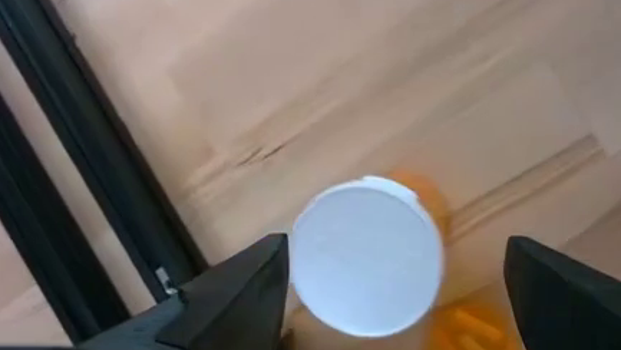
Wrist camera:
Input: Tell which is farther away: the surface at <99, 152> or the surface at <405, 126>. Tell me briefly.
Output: Probably the surface at <99, 152>.
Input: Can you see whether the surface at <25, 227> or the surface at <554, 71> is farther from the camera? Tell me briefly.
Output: The surface at <25, 227> is farther.
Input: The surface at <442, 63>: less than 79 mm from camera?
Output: no
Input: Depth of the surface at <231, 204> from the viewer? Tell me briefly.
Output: 232 mm.
